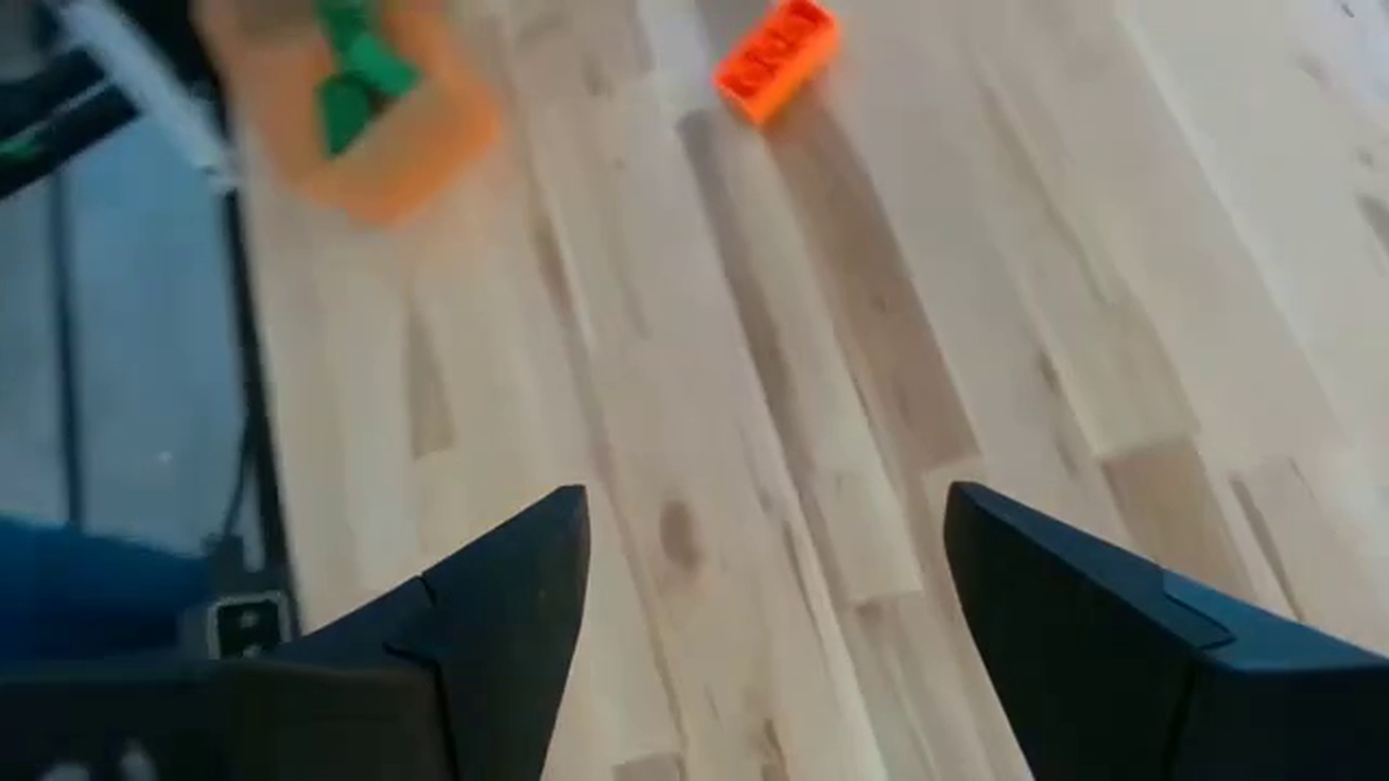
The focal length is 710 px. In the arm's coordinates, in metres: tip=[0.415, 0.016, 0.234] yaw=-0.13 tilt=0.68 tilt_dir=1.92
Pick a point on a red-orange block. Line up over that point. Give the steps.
Red-orange block: at (778, 57)
Spot straight below the gripper: (907, 540)
Gap right in the image: about -0.047 m
Gap up in the image: about 0.247 m
Image right, in the arm's axes = (cos(yaw), sin(yaw)) = (cos(-0.13), sin(-0.13)) = (0.992, -0.130)
Image up, in the arm's axes = (-sin(yaw), cos(yaw)) = (0.130, 0.992)
Move = gap right * image right + gap up * image up = -0.047 * (0.992, -0.130) + 0.247 * (0.130, 0.992) = (-0.015, 0.251) m
New position = tip + move = (0.415, 0.016) + (-0.015, 0.251) = (0.400, 0.267) m
Distance to move = sqrt((-0.015)^2 + 0.251^2) = 0.251 m
Lined up before the move (within 0.02 m)? 0.251 >= 0.02, so no
